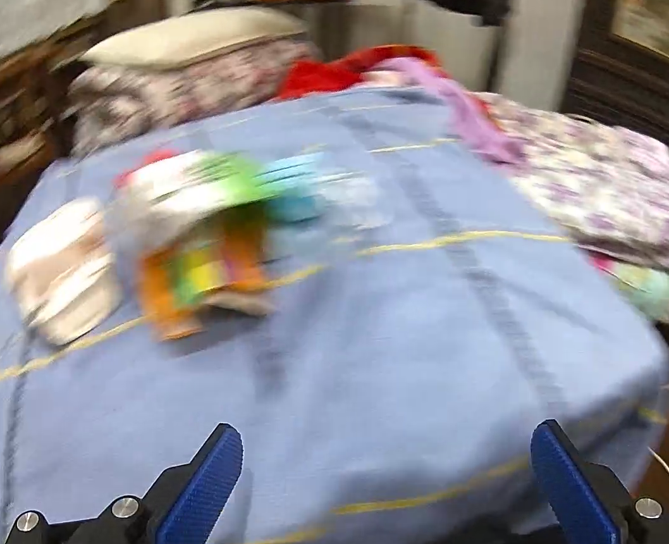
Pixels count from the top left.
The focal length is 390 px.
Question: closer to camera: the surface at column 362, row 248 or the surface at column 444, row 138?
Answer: The surface at column 362, row 248.

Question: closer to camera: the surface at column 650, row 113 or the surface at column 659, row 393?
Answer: The surface at column 659, row 393.

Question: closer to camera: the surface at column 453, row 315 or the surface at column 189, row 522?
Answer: The surface at column 189, row 522.

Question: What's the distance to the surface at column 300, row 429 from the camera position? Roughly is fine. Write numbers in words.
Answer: One hundred forty millimetres.

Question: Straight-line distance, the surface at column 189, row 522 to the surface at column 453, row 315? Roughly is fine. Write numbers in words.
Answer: One hundred sixty-four millimetres.

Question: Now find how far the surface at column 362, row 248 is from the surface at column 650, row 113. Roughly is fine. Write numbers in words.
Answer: One thousand two hundred seventy-seven millimetres.

